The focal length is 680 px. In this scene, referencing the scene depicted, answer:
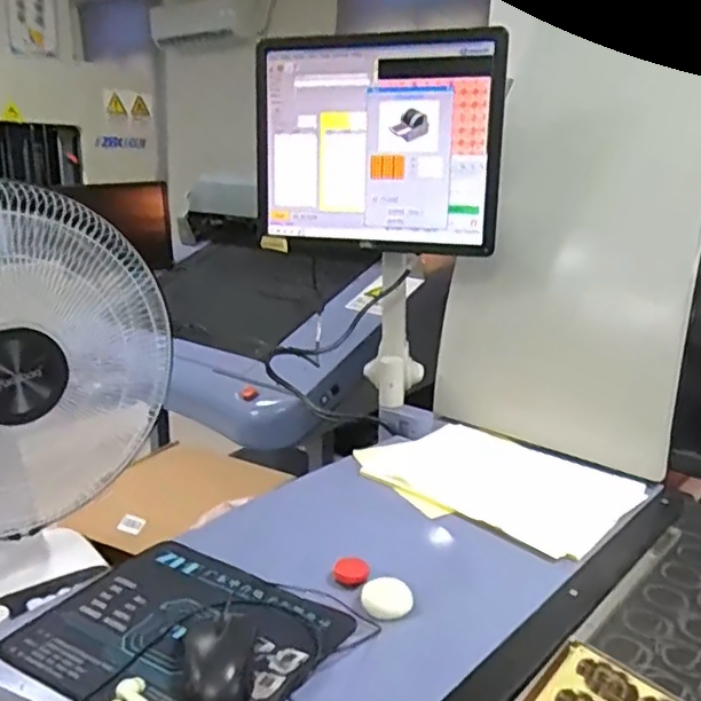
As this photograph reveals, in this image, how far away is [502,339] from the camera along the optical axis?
41.10 inches

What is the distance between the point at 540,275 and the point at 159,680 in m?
0.738

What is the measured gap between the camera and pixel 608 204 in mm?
1011

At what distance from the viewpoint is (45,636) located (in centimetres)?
60.7

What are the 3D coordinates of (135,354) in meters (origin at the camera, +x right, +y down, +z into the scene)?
(-0.324, 0.006, 1.027)

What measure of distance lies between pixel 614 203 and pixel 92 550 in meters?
1.015

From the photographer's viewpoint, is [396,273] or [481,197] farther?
[396,273]

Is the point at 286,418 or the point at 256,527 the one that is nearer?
the point at 256,527

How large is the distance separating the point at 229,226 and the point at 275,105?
1.462 meters

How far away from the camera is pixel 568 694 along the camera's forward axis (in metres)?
0.478

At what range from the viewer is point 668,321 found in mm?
919

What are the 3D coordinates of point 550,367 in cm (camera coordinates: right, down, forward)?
(29.8, 2.5, 101.6)

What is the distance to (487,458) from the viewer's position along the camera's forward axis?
40.05 inches

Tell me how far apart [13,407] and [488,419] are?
68.7 cm

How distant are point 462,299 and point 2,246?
2.309 ft

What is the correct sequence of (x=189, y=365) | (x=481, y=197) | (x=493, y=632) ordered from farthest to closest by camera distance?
(x=189, y=365) > (x=481, y=197) > (x=493, y=632)

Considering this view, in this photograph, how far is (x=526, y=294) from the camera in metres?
1.018

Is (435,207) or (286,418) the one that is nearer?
(435,207)

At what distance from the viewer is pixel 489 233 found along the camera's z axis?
97.4 cm

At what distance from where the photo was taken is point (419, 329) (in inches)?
78.79

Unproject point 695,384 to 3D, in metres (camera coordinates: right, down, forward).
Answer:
(0.465, 0.046, 0.917)

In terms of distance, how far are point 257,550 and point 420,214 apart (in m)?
0.530

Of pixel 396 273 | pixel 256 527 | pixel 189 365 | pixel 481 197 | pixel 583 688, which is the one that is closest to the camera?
pixel 583 688
